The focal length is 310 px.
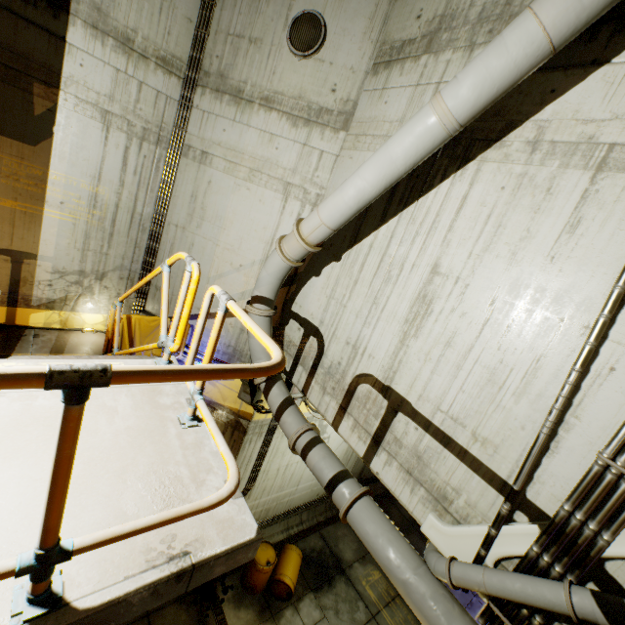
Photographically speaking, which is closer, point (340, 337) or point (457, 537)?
point (457, 537)

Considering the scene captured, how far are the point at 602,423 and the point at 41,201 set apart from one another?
9.94 metres

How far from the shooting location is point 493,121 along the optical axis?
425 cm

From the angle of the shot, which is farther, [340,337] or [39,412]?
[340,337]

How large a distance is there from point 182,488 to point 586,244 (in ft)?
15.0

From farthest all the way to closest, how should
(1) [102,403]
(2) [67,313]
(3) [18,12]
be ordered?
(2) [67,313] → (3) [18,12] → (1) [102,403]

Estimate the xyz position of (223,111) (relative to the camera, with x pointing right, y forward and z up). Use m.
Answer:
(-2.00, 7.01, 4.50)

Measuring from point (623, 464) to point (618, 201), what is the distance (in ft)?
8.54

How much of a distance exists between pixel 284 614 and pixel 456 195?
11.8 meters

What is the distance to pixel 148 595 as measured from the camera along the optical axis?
1.77 meters

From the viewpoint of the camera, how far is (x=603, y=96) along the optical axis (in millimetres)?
3416

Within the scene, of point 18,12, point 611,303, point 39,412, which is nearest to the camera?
point 39,412

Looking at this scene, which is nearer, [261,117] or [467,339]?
[467,339]

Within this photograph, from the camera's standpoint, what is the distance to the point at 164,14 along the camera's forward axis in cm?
646

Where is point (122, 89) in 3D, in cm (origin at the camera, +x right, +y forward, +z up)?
(-400, 659, 470)

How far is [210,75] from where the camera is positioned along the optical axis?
6961 mm

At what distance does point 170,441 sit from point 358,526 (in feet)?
10.7

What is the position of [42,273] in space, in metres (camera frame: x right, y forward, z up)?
(-6.16, 7.13, 0.88)

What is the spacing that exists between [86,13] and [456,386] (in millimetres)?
9200

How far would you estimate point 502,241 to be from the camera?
402 centimetres

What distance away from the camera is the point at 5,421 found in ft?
7.71

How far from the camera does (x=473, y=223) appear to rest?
4.32m

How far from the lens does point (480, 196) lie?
4273 mm
